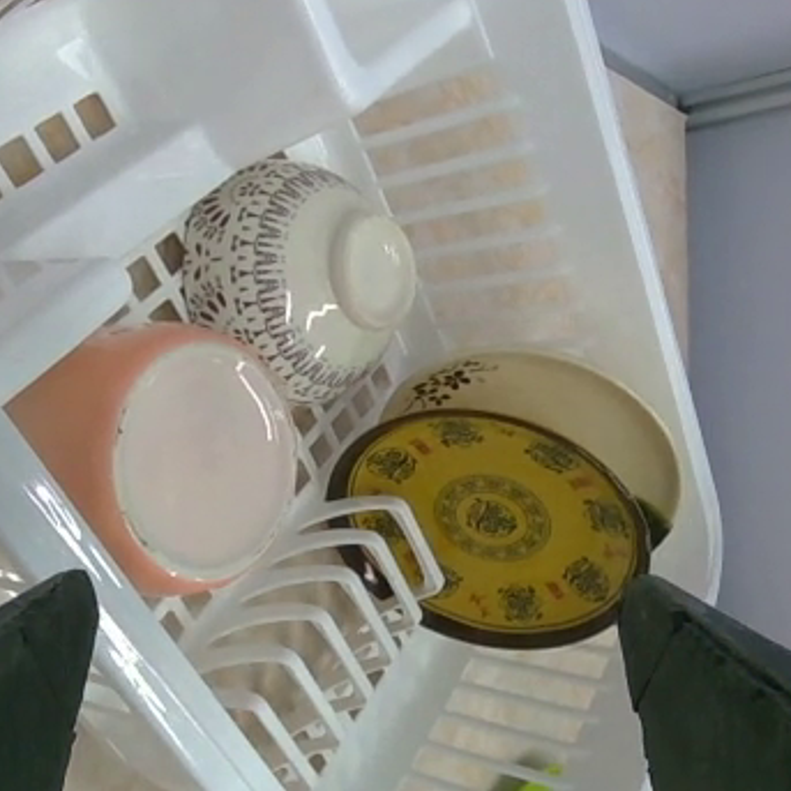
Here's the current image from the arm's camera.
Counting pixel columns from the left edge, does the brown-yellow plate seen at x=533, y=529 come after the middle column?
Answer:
yes
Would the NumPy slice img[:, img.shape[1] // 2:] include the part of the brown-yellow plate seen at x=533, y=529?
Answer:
yes
